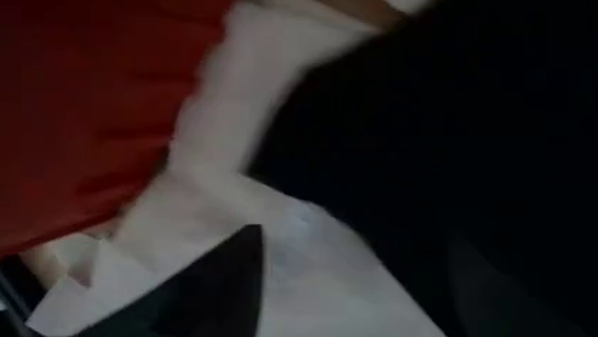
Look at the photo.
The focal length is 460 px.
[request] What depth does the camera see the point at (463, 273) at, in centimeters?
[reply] Depth: 9.6 cm.
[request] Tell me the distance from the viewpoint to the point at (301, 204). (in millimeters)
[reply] 234 mm from the camera.
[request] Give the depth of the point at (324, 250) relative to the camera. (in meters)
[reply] Around 0.230 m.
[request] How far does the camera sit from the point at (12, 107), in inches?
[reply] Estimated at 6.0 in.
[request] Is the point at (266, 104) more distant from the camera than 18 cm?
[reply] Yes
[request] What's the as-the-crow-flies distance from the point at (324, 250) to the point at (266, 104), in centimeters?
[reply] About 7.9 cm apart.
